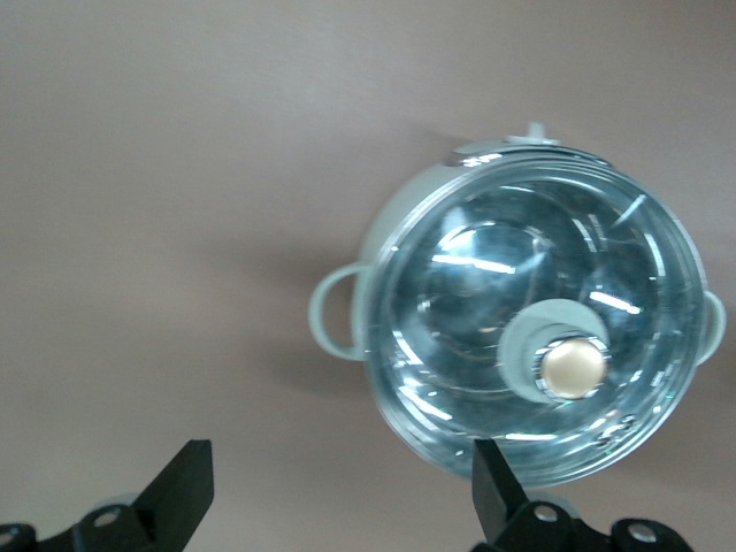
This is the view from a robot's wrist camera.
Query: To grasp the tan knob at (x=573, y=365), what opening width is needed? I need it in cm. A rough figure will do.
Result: 4 centimeters
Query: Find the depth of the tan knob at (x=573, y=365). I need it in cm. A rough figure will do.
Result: 25 centimeters
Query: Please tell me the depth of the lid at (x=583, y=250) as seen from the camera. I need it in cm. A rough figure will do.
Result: 35 centimeters
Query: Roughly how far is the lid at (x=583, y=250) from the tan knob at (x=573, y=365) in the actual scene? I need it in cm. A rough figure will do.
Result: 14 centimeters
